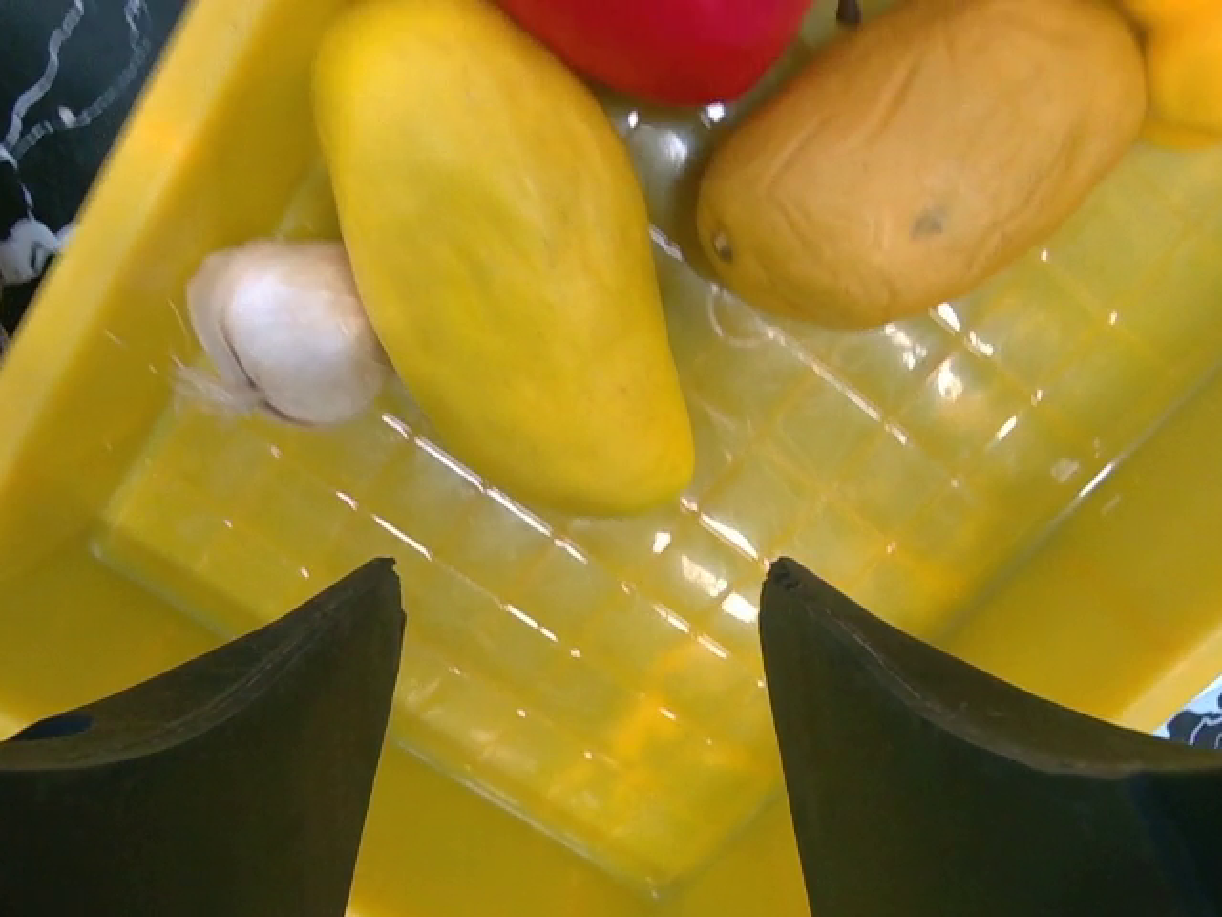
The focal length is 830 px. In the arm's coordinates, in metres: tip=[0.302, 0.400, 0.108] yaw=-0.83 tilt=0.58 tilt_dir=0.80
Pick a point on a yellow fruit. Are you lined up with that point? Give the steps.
Yellow fruit: at (495, 230)
Where the gripper would land: (558, 495)
Error right in the picture ≈ -0.011 m
Error up in the picture ≈ 0.058 m
Picture right, in the arm's axes = (cos(yaw), sin(yaw)) = (cos(-0.83), sin(-0.83)) = (0.675, -0.738)
Picture up, in the arm's axes = (-sin(yaw), cos(yaw)) = (0.738, 0.675)
Move = error right × picture right + error up × picture up = -0.011 × (0.675, -0.738) + 0.058 × (0.738, 0.675) = (0.035, 0.047) m
New position = tip + move = (0.302, 0.400) + (0.035, 0.047) = (0.337, 0.447) m
Length of the move = √(0.035² + 0.047²) = 0.059 m
Lined up (within 0.02 m)? 0.059 ≥ 0.02, so no
